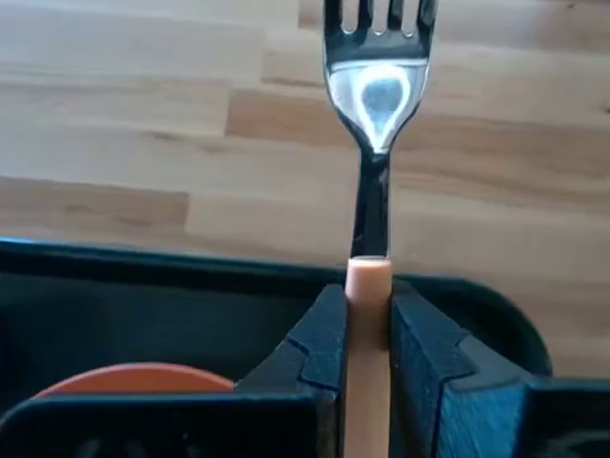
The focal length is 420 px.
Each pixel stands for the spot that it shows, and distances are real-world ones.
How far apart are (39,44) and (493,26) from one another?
0.35 meters

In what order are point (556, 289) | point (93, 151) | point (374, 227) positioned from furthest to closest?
1. point (93, 151)
2. point (556, 289)
3. point (374, 227)

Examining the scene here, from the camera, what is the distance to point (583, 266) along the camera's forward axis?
286mm

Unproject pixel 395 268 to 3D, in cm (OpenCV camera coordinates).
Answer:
(6.4, 2.8, 29.1)

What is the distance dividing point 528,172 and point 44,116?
36.1cm

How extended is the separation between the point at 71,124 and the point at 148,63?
0.07 metres

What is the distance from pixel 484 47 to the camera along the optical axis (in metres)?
0.32

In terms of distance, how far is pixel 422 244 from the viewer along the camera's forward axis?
0.29 meters

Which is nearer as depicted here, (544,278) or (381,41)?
(381,41)

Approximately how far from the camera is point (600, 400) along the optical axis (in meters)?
0.03

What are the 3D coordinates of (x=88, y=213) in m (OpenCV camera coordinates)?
(-0.155, -0.011, 0.305)

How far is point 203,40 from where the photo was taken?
0.32 meters

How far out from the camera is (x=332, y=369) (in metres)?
0.06

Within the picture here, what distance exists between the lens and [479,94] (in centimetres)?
30.9

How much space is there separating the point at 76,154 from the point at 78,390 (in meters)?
0.17

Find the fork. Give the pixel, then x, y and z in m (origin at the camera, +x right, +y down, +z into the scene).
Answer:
(373, 94), at (0.018, -0.034, 0.106)

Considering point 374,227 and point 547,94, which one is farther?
point 547,94

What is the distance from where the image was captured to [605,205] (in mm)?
292
